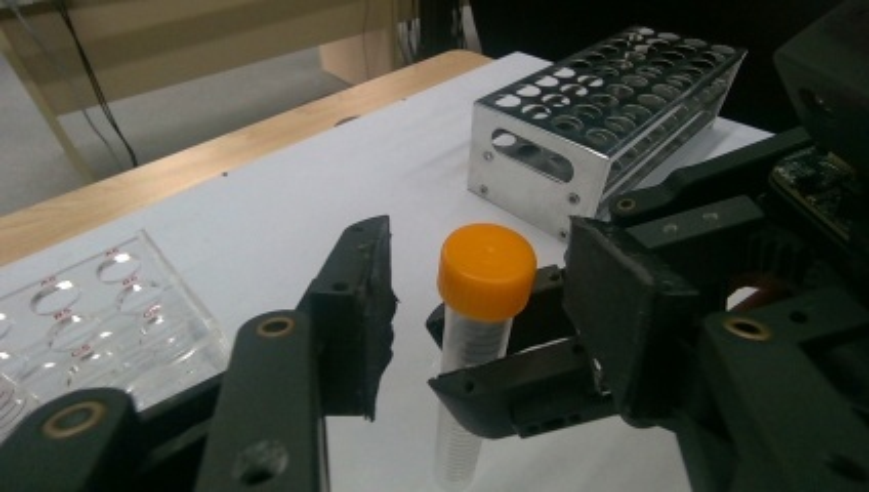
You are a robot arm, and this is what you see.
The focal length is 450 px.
The width across the orange cap at <486, 271> works out to 1.9 cm.
The estimated distance from the orange cap at <486, 271> to the perforated metal rack at <576, 128> is 22.0 cm.
